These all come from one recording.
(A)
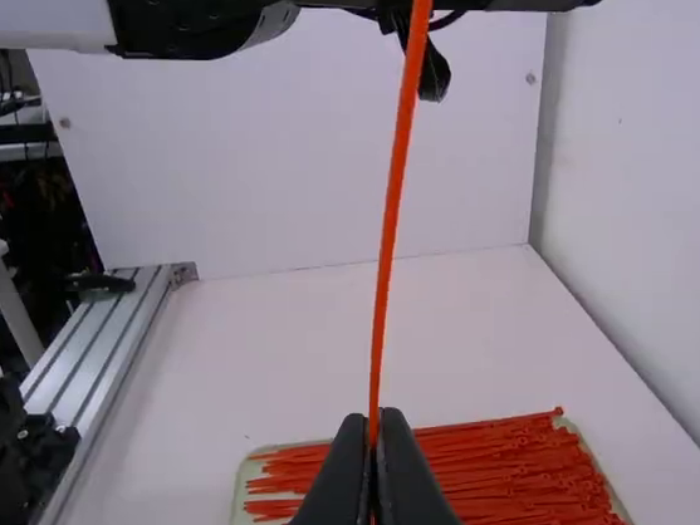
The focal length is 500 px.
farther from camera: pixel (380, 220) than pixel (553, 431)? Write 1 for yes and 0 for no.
1
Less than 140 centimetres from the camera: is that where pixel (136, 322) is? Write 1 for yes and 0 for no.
1
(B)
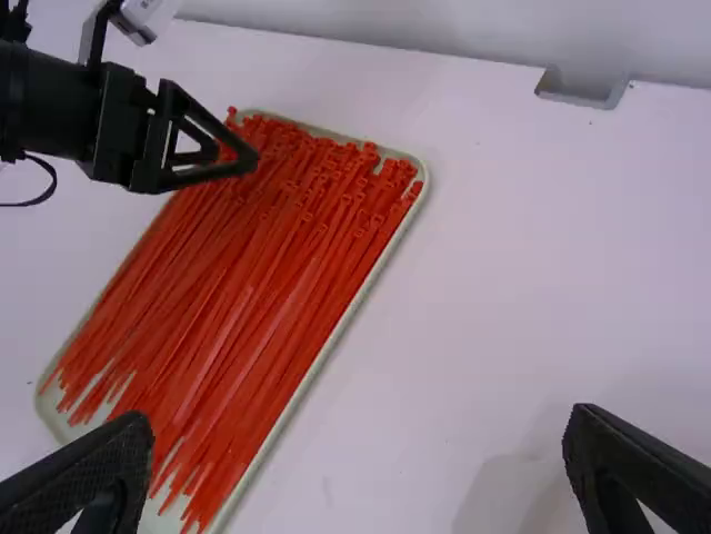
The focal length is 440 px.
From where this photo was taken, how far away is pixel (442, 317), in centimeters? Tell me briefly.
31.5 centimetres or so.
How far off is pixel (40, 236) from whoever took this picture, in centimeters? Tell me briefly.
55.0 centimetres or so.
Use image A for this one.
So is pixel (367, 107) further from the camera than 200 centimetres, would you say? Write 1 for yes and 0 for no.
0
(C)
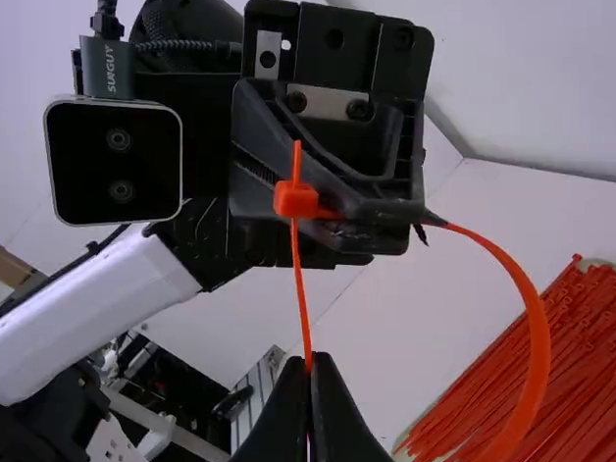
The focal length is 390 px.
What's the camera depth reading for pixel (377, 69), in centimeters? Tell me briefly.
Roughly 13.5 centimetres from the viewpoint.
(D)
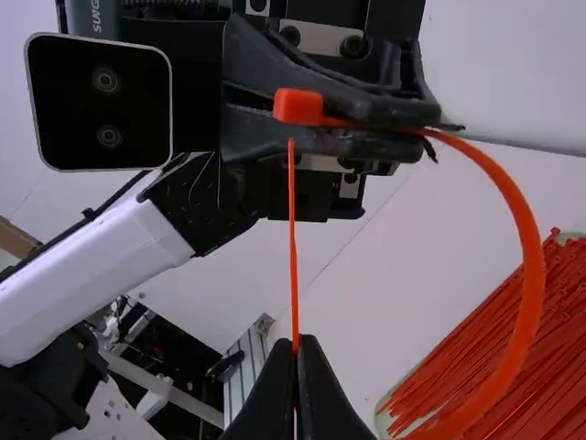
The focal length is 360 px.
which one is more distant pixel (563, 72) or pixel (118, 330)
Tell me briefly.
Pixel (118, 330), I'd say.
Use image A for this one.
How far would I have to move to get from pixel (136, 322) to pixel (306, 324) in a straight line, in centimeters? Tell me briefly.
Close to 24.9 centimetres.
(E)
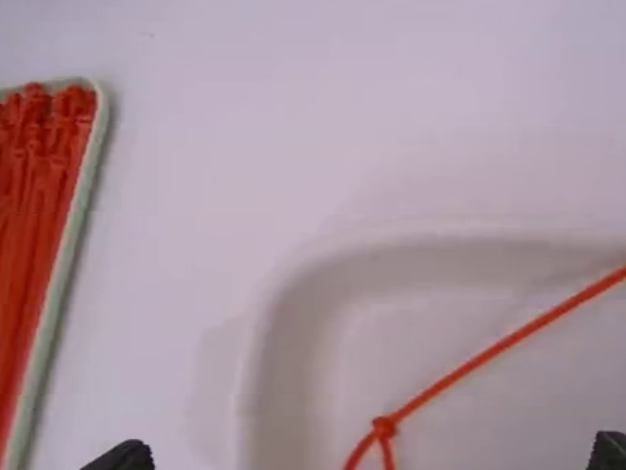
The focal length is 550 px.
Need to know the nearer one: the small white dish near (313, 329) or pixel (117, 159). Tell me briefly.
The closer one is the small white dish near (313, 329).
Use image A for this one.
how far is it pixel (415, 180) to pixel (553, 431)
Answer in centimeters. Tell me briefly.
Roughly 46.1 centimetres in a straight line.
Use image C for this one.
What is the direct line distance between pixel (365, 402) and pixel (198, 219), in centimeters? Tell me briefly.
I'd say 51.0 centimetres.
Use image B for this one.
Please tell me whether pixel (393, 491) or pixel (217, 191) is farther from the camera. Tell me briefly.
My answer is pixel (217, 191).
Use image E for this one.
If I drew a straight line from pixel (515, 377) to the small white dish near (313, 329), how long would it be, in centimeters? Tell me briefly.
Straight line: 9.2 centimetres.
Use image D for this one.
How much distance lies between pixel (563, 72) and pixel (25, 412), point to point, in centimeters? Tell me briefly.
Straight line: 68.6 centimetres.
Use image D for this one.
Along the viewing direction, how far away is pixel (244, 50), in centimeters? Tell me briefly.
That's 10.4 centimetres.
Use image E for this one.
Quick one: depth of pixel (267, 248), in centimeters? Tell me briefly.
I'd estimate 30.0 centimetres.
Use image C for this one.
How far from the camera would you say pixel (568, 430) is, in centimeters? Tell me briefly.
Roughly 38.1 centimetres from the viewpoint.
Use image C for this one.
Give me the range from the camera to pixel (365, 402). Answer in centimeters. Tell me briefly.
61.9 centimetres or so.
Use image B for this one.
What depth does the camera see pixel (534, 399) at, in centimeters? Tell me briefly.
Roughly 27.1 centimetres from the viewpoint.
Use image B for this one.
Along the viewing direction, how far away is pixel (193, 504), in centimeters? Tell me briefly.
The camera is 32.3 centimetres from pixel (193, 504).
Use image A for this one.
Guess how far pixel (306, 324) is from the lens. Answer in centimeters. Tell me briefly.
Estimated at 75.6 centimetres.
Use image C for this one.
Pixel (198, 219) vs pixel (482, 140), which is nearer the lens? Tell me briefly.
That's pixel (198, 219).
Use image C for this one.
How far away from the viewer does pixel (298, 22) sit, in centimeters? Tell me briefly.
I'd estimate 13.7 centimetres.
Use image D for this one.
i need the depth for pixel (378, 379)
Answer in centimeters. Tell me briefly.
55.5 centimetres or so.
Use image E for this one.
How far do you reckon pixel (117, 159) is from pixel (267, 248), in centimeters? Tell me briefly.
About 13.8 centimetres, straight-line.
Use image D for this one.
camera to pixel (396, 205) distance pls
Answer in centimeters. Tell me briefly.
Approximately 82.9 centimetres.
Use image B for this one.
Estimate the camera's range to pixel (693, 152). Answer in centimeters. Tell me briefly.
Approximately 29.6 centimetres.
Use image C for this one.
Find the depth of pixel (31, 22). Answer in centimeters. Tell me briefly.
Around 65.1 centimetres.
